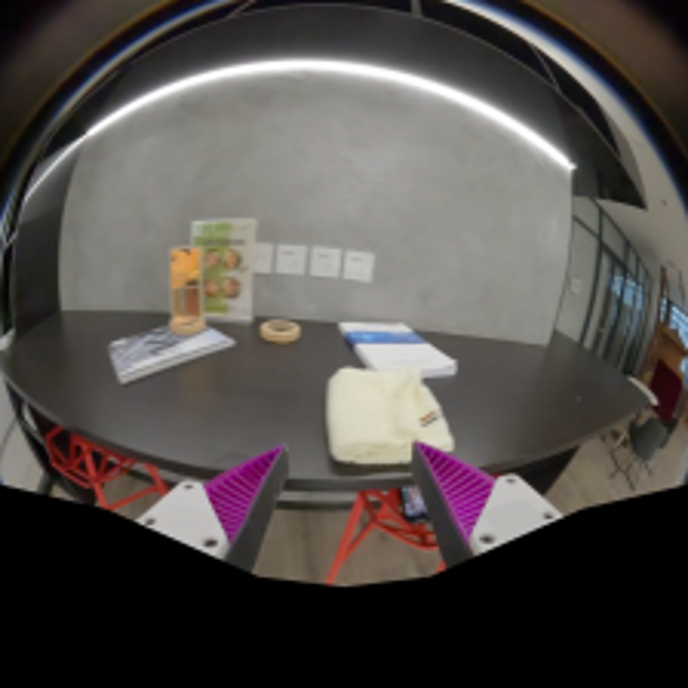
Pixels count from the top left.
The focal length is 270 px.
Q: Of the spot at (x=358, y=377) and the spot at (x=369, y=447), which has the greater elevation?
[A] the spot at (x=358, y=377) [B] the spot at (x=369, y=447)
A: A
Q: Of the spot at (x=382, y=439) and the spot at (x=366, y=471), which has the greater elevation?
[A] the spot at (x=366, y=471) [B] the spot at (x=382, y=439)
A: B
